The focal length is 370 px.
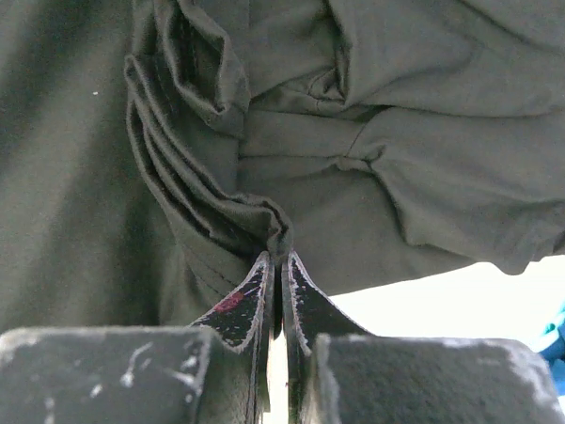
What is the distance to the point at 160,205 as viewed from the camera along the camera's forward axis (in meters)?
0.187

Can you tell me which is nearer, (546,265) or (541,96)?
(541,96)

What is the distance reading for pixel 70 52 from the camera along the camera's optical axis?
17.3 centimetres

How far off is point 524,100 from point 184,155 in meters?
0.203

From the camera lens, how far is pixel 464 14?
0.212 m

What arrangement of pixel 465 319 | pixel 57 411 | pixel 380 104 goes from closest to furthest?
pixel 57 411 → pixel 380 104 → pixel 465 319

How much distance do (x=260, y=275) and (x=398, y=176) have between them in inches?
4.59

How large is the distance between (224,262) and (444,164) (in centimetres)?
13.1

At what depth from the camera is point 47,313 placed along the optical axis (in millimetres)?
174

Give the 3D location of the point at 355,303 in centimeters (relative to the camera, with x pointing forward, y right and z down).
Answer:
(21.5, 4.3, 5.3)

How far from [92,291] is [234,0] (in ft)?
0.515

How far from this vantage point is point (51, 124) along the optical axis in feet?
0.572

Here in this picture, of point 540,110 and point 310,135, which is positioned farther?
point 540,110

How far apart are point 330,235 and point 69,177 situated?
13.5 cm

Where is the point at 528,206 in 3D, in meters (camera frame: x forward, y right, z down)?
(0.229, 0.157, -0.004)

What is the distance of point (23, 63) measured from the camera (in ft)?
0.544

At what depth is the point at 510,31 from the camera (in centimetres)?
21.4

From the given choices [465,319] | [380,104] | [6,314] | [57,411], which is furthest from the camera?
[465,319]

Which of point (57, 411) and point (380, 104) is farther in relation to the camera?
point (380, 104)

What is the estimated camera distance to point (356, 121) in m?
0.202

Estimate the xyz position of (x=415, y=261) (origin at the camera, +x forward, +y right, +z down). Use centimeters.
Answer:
(22.2, 8.1, 3.0)

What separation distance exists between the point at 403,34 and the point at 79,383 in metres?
0.215

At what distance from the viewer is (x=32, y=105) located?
0.562 feet
